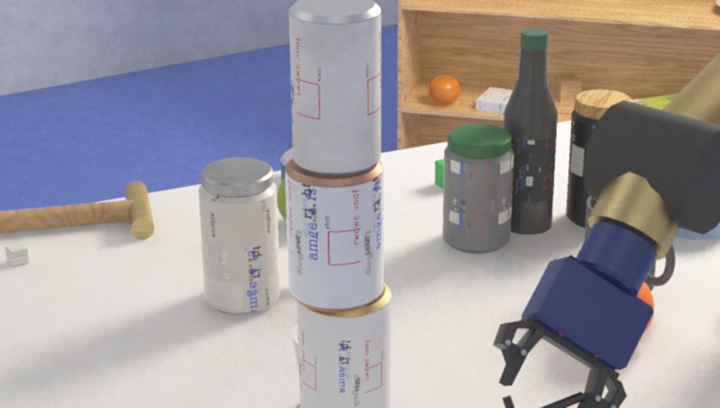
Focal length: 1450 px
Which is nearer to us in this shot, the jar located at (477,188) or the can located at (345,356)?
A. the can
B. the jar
A. the can
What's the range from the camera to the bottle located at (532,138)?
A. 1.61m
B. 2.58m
A. 1.61m
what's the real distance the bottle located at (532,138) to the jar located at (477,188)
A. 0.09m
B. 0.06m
A. 0.09m
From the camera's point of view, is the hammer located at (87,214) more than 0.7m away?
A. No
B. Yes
B. Yes
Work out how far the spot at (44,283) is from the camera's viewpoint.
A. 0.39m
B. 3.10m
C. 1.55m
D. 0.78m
C. 1.55m
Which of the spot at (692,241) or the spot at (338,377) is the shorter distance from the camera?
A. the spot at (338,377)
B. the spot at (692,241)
A. the spot at (338,377)
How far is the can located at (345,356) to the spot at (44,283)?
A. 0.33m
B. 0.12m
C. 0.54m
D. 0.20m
C. 0.54m
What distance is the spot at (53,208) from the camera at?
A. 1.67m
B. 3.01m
A. 1.67m
